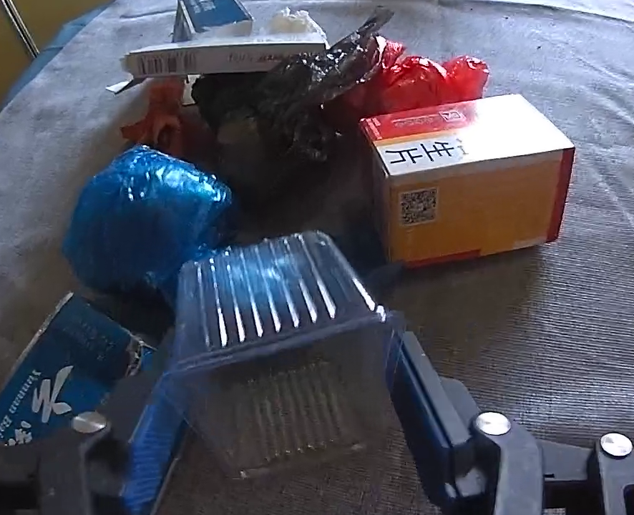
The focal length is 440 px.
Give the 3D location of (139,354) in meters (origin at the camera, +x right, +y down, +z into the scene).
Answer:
(-0.058, 0.033, 0.136)

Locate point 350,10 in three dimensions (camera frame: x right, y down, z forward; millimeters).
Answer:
(32, -209, 332)

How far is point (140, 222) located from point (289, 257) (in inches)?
2.43

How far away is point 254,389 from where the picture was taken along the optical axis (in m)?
0.10

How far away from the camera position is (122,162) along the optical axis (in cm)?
15.6

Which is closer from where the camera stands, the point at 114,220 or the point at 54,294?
the point at 114,220

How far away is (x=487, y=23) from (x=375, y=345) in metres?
0.31

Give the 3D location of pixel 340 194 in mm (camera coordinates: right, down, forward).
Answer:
(12, -32, 219)

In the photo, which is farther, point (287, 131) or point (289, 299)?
point (287, 131)

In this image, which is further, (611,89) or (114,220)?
(611,89)

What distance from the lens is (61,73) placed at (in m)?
0.36

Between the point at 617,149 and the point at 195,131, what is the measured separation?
0.25 m

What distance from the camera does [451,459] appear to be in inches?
2.92

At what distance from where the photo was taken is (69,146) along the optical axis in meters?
0.28

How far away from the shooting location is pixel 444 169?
0.490ft

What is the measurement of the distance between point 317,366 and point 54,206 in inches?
9.28

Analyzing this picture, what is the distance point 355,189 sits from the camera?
0.22 metres

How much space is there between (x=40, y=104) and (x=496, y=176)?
38.8 cm

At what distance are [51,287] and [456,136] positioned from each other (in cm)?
21.8

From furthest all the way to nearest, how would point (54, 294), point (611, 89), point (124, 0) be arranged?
1. point (124, 0)
2. point (611, 89)
3. point (54, 294)

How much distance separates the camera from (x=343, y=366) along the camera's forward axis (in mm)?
101

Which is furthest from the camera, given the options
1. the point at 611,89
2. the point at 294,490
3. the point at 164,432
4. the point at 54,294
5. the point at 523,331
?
the point at 611,89

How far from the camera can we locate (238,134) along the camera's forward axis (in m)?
0.19
